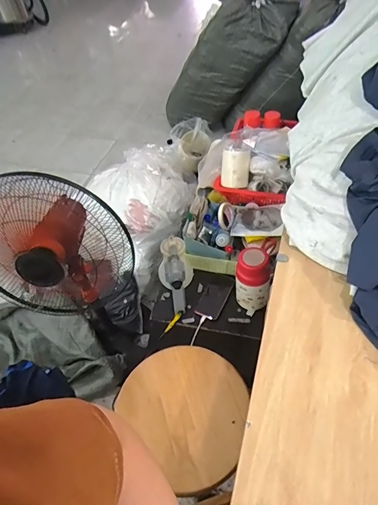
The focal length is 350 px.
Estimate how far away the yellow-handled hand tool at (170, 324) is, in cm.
106.0
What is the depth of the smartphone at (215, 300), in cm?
110.5
